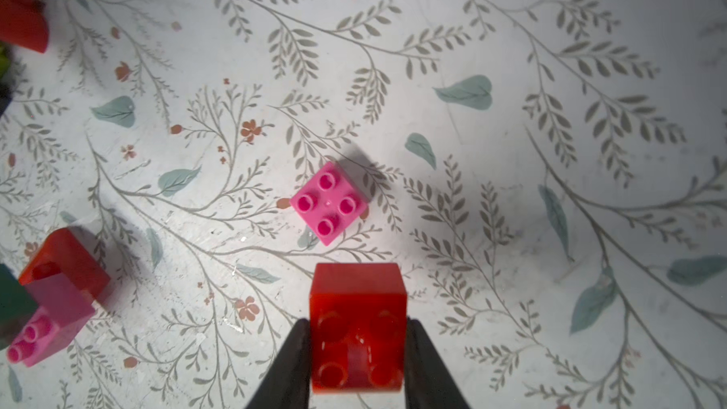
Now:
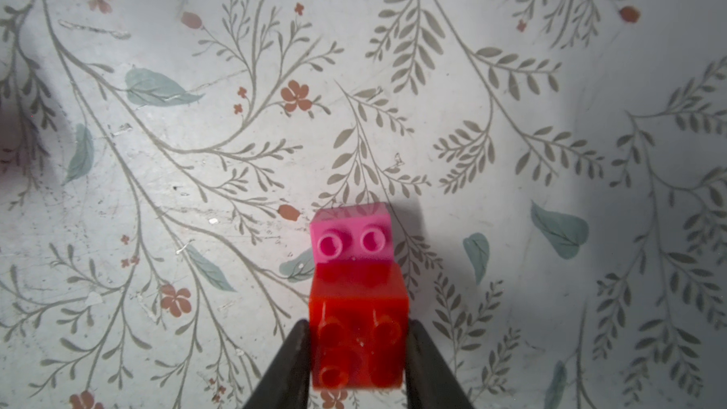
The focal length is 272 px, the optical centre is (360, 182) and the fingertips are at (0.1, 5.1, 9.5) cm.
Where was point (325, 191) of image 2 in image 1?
[298, 174]
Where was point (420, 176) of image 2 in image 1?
[350, 124]
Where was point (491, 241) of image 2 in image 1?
[424, 133]
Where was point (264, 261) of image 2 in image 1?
[286, 246]
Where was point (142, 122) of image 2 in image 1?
[177, 204]
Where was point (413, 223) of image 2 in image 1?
[364, 157]
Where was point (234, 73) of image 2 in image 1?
[211, 141]
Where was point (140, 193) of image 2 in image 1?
[195, 248]
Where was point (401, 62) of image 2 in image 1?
[297, 67]
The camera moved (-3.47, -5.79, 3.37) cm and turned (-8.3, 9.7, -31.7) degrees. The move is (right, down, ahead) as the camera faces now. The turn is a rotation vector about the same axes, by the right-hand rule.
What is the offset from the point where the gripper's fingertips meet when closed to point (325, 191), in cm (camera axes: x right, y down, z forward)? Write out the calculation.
In image 1: (298, 174)
Lens distortion: small
Without the rotation = (298, 174) rotated by (8.3, -9.7, 31.7) degrees = (273, 87)
Parallax in y = 87 − 191 = -104 px
Pixels from centre = 87 − 182 = -95 px
Depth = (focal length × move down − pixels from centre × move ahead) ÷ parallax = (272 × (-5.79) − (-95) × 3.37) ÷ (-104) = (-1574.88 − (-320.15)) ÷ (-104) = -1254.73 ÷ (-104) = 12.1 cm
Right of the camera = (x − centre x) × depth ÷ focal length = (325 − 360) × 12.1 ÷ 272 = -1.6 cm
Down from the camera = (y − centre y) × depth ÷ focal length = (191 − 182) × 12.1 ÷ 272 = 0.4 cm
From the fingertips = (right, down, depth) − fingertips = (-1.6, 0.4, 12.1) − (0.1, 5.1, 9.5) = (-1.7, -4.7, 2.6) cm
Between the fingers? no
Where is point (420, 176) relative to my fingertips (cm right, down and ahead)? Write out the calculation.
In image 1: (350, 124)
Lens distortion: small
Without the rotation = (350, 124) rotated by (8.3, -9.7, 31.7) degrees = (349, 73)
Parallax in y = 73 − 176 = -103 px
Pixels from centre = 73 − 182 = -109 px
Depth = (focal length × move down − pixels from centre × move ahead) ÷ parallax = (272 × (-5.79) − (-109) × 3.37) ÷ (-103) = (-1574.88 − (-367.33)) ÷ (-103) = -1207.55 ÷ (-103) = 11.7 cm
Right of the camera = (x − centre x) × depth ÷ focal length = (420 − 360) × 11.7 ÷ 272 = 2.6 cm
Down from the camera = (y − centre y) × depth ÷ focal length = (176 − 182) × 11.7 ÷ 272 = -0.3 cm
From the fingertips = (right, down, depth) − fingertips = (2.6, -0.3, 11.7) − (0.1, 5.1, 9.5) = (2.5, -5.4, 2.2) cm
Between the fingers? no
